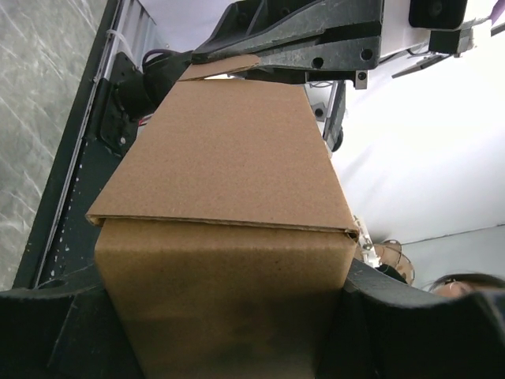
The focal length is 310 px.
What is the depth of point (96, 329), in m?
0.069
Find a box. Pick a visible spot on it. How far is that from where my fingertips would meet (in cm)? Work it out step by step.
Where the fingertips would meet: pixel (239, 228), depth ≈ 14.9 cm
Box: pixel (226, 242), depth ≈ 6.5 cm
Forward = object depth - fingertip depth = 6.5 - 14.9 = -8.4 cm
Right of the fingertips ≈ 0.1 cm
Down from the fingertips ≈ -0.7 cm
Straight-line distance = √(forward² + right² + down²) = √((-8.4)² + 0.1² + (-0.7)²) = 8.4 cm
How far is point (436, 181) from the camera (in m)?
1.583
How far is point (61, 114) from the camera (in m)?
0.398
